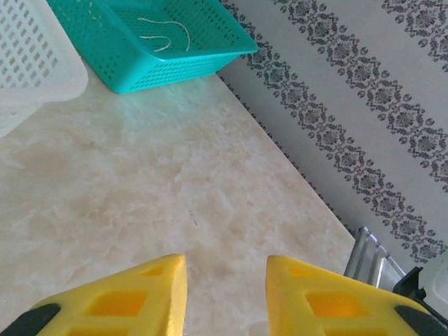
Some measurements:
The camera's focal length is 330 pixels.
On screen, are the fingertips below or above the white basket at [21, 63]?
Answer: below
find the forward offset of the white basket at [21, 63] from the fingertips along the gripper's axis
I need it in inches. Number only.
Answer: 9.6
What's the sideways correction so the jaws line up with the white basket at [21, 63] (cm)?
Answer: left 19.4
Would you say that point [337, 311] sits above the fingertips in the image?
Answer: no
